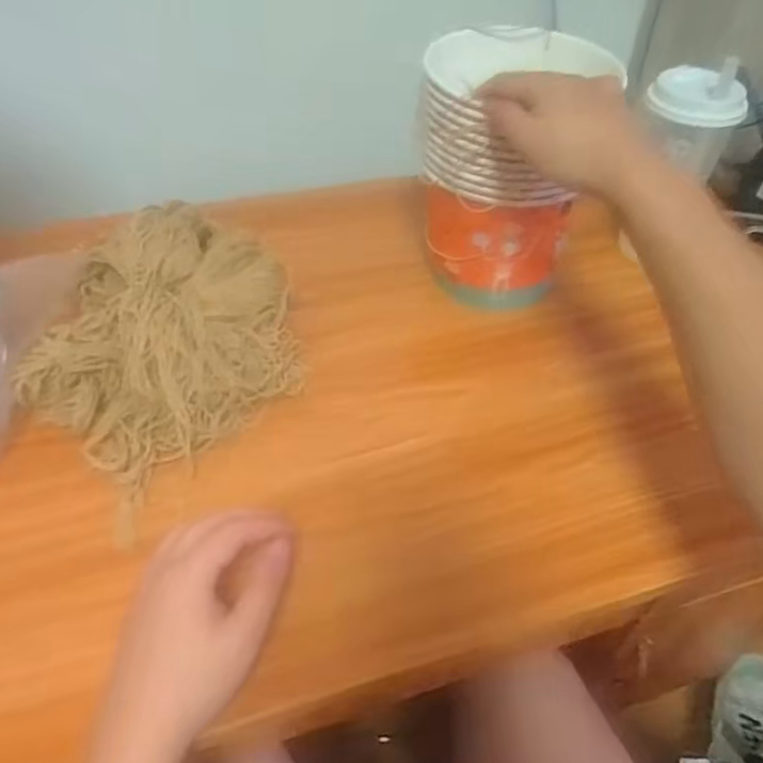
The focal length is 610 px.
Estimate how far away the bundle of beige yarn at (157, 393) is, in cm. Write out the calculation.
Endpoints: (70, 432), (268, 249)
Real span ≈ 22.5 cm
Span in the image = √((268 - 70)² + (432 - 249)²) = 270 px
Distance = focal length × real span / span in the image = 610 × 22.5 / 270 = 50.8 cm
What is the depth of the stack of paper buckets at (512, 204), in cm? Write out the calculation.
Endpoints: (521, 26), (521, 306)
Real span ≈ 26.3 cm
Span in the image = 306 - 26 = 280 px
Distance = focal length × real span / span in the image = 610 × 26.3 / 280 = 57.3 cm
